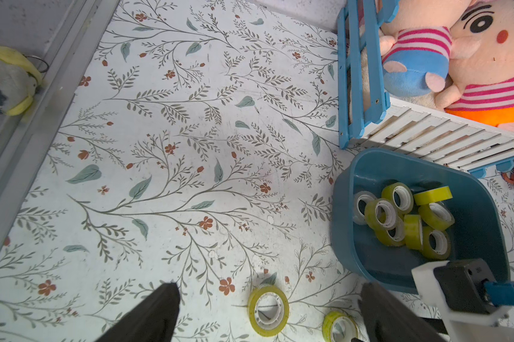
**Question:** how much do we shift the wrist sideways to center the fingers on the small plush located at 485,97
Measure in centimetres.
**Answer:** Right 31.6 centimetres

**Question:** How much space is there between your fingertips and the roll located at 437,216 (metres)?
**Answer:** 0.351 metres

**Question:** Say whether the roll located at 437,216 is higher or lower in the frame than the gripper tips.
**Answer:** Higher

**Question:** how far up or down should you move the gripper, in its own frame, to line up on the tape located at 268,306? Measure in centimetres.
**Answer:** Down 15.6 centimetres

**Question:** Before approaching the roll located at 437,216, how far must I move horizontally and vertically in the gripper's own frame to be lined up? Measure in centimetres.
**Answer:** Right 26.3 centimetres, down 11.1 centimetres

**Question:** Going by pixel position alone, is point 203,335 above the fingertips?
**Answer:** No

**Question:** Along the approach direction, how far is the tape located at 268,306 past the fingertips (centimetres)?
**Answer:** 9.3 centimetres

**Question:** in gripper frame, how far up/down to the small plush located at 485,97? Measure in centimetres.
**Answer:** Up 5.3 centimetres

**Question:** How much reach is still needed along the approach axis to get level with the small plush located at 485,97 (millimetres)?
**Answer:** 261 millimetres

